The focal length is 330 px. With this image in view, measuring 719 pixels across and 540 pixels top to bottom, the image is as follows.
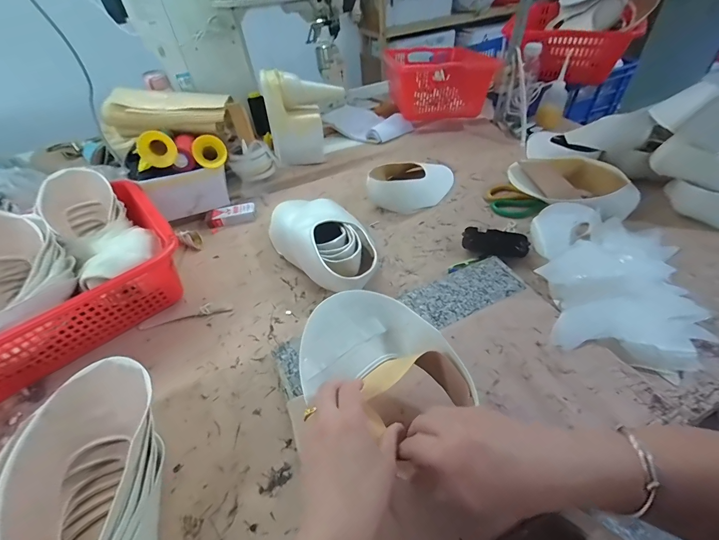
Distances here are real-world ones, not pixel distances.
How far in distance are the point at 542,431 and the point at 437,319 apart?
0.23 metres

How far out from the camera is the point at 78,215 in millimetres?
606

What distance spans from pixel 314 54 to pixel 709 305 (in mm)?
1046

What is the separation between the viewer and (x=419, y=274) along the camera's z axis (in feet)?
1.86

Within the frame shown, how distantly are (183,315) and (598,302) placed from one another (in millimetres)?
633

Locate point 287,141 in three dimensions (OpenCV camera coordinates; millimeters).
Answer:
(-169, -302, 775)

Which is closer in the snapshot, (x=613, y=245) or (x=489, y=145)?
(x=613, y=245)

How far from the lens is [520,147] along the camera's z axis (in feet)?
2.67

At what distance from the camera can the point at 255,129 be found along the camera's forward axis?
89.3 centimetres

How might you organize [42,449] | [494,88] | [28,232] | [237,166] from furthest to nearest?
[494,88] > [237,166] > [28,232] > [42,449]

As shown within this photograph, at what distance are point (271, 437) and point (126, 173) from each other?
0.60 meters

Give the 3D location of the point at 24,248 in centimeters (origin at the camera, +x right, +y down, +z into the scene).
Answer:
(-51.5, -3.3, 50.5)

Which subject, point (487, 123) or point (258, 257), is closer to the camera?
point (258, 257)

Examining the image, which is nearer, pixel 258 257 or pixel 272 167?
pixel 258 257

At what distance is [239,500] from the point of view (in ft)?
1.17

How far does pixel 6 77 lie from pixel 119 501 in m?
2.65

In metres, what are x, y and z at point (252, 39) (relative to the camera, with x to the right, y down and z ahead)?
(-0.312, -0.674, 0.961)

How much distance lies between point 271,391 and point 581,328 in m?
0.43

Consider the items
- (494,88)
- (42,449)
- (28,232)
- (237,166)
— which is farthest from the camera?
(494,88)

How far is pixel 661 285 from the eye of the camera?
49.3 cm

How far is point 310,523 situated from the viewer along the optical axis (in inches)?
9.56

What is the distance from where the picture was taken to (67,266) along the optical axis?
0.51 metres

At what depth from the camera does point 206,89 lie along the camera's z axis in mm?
822
